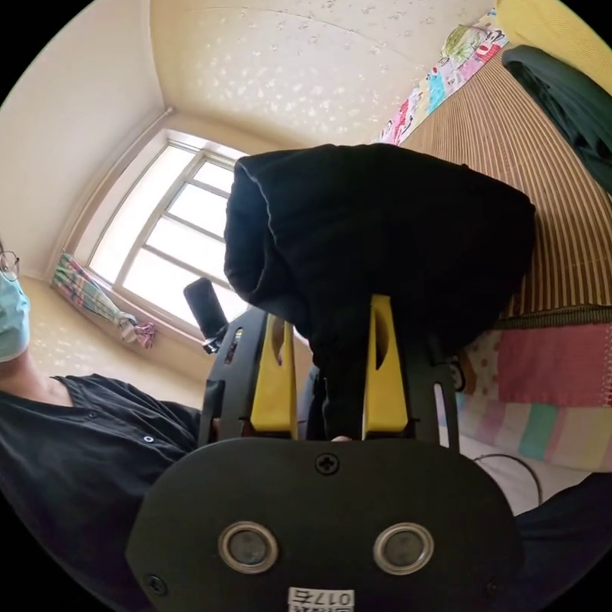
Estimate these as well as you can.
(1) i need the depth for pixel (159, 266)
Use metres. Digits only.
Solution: 2.062
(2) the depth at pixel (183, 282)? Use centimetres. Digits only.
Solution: 204.1
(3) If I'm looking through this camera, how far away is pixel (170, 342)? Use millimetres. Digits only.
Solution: 1848
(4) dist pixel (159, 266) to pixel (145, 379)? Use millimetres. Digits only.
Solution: 1279
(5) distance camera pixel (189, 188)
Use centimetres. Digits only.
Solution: 221.2
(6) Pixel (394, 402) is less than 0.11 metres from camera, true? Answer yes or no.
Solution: yes
